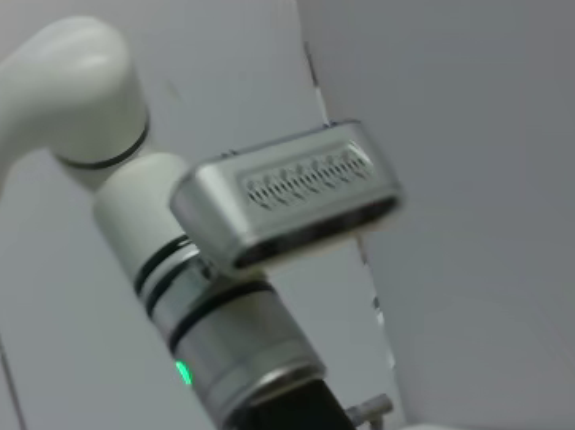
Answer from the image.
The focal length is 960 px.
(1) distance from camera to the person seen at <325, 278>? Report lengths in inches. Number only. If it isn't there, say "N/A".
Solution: N/A
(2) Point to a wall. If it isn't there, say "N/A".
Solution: <475, 116>
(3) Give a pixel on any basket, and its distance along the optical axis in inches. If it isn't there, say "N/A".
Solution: N/A
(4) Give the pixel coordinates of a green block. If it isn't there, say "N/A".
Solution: N/A
